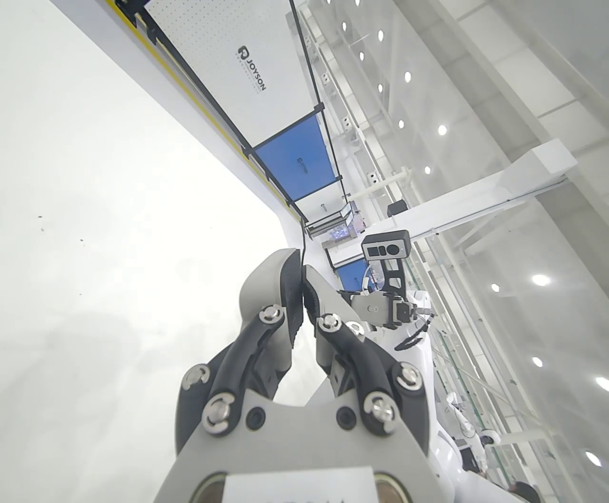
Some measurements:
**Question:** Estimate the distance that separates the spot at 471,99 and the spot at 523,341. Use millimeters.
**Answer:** Roughly 3772 millimeters

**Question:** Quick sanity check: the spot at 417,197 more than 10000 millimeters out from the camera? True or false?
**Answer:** False

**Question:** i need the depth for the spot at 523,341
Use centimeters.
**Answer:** Roughly 336 centimeters

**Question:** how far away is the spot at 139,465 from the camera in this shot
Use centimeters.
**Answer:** Roughly 16 centimeters

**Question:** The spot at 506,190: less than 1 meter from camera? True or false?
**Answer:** False

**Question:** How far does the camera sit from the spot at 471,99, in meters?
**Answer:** Roughly 2.93 meters

